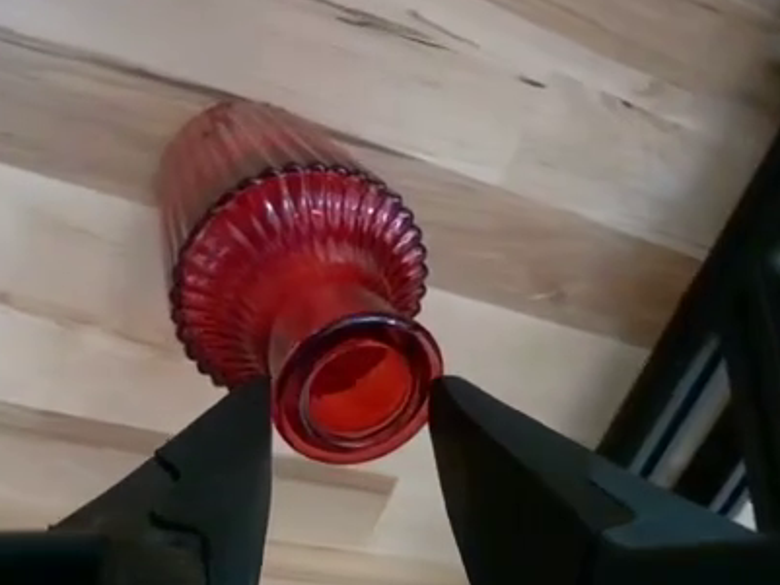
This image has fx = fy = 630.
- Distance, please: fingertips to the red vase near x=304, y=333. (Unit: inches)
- approx 0.6 inches
